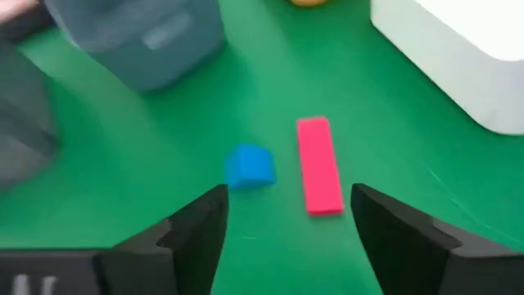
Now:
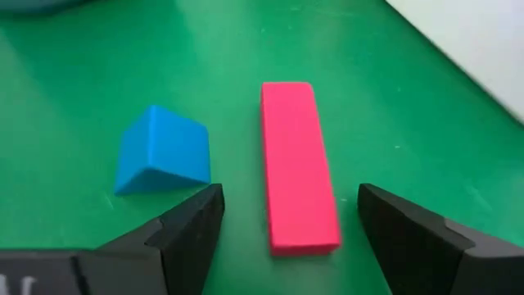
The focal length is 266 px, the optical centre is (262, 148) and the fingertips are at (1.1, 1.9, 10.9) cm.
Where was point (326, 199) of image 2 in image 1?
[335, 186]
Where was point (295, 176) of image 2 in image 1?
[319, 175]
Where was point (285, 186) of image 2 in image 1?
[313, 180]
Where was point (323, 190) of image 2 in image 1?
[334, 181]
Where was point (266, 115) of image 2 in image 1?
[300, 141]
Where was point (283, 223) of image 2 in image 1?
[313, 198]
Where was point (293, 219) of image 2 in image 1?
[318, 196]
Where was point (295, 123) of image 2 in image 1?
[318, 145]
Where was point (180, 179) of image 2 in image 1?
[259, 181]
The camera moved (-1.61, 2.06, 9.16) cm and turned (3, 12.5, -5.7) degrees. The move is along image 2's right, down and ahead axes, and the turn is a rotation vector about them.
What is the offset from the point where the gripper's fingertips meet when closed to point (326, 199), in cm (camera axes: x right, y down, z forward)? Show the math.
Match in image 1: (335, 186)
Lens distortion: small
Corrected for the turn = (335, 186) rotated by (-3, -12.5, 5.7) degrees = (271, 203)
Disparity in x = 271 - 326 = -55 px
Pixels from centre = 271 - 262 = 9 px
Depth = (focal length * move right - pixels from centre * move ahead) / disparity = (266 * (-1.61) - 9 * 9.16) / (-55) = (-428.26 - 82.44) / (-55) = -510.7 / (-55) = 9.3 cm
Right of the camera = (x - centre x) * depth / focal length = (326 - 262) * 9.3 / 266 = 2.2 cm
Down from the camera = (y - centre y) * depth / focal length = (199 - 148) * 9.3 / 266 = 1.8 cm
Offset = (right, down, depth) - fingertips = (2.2, 1.8, 9.3) - (1.1, 1.9, 10.9) = (1.1, -0.1, -1.6) cm
Is that point where the fingertips would close? yes
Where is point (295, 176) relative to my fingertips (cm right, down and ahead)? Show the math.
Match in image 1: (319, 175)
Lens distortion: small
Corrected for the turn = (319, 175) rotated by (-3, -12.5, 5.7) degrees = (257, 191)
Disparity in x = 257 - 295 = -38 px
Pixels from centre = 257 - 262 = -5 px
Depth = (focal length * move right - pixels from centre * move ahead) / disparity = (266 * (-1.61) - (-5) * 9.16) / (-38) = (-428.26 - (-45.8)) / (-38) = -382.46 / (-38) = 10.1 cm
Right of the camera = (x - centre x) * depth / focal length = (295 - 262) * 10.1 / 266 = 1.3 cm
Down from the camera = (y - centre y) * depth / focal length = (176 - 148) * 10.1 / 266 = 1.1 cm
Offset = (right, down, depth) - fingertips = (1.3, 1.1, 10.1) - (1.1, 1.9, 10.9) = (0.2, -0.8, -0.8) cm
Is that point where the fingertips would close? maybe
